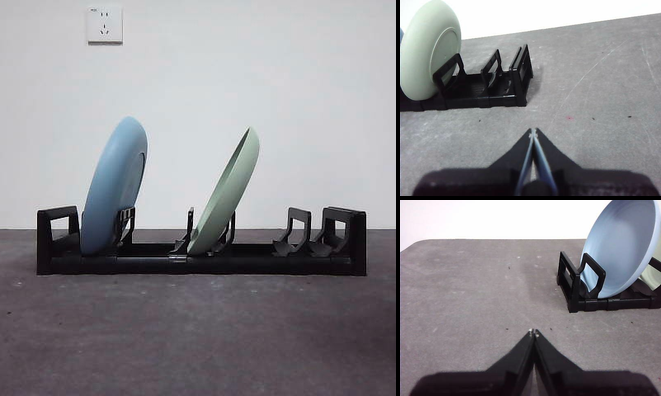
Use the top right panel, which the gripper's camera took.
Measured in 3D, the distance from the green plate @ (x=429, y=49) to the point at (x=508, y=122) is 18 cm.
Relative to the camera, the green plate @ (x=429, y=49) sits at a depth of 30 cm.
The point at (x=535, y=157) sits 11 cm from the camera.
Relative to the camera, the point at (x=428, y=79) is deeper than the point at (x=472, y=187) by 28 cm.
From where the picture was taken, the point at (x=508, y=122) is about 32 cm away.
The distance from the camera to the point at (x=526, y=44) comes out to 40 cm.
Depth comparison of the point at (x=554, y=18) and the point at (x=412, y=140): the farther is the point at (x=554, y=18).
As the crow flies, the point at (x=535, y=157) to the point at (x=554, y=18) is 70 cm.
